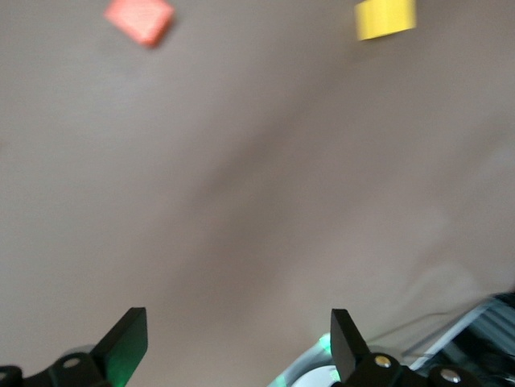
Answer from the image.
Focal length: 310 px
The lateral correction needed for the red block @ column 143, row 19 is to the left.
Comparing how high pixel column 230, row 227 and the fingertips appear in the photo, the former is higher.
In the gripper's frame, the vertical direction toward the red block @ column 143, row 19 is up.
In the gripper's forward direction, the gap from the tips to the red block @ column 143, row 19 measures 8.5 in.
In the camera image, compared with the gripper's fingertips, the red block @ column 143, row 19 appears higher.
